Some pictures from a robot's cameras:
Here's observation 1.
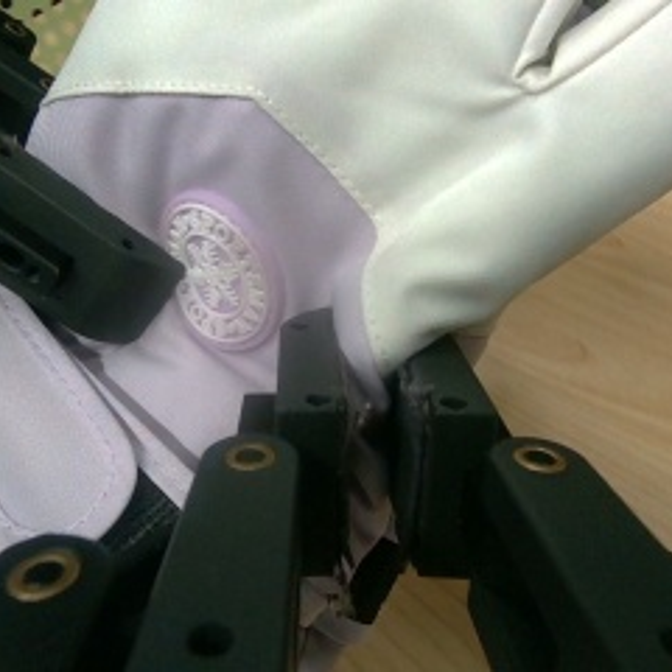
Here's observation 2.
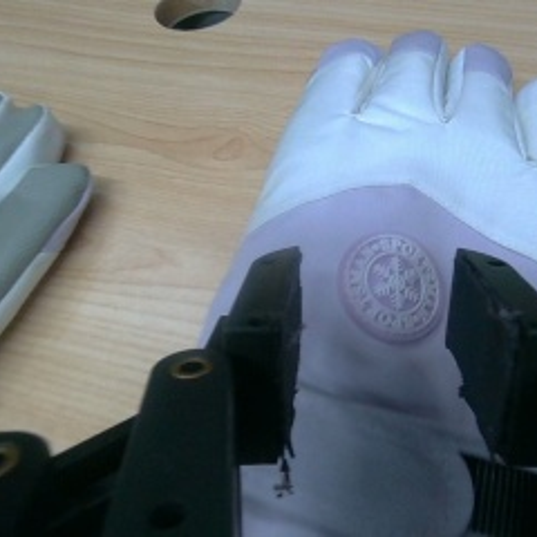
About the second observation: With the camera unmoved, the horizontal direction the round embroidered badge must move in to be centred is left.
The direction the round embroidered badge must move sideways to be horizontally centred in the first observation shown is right.
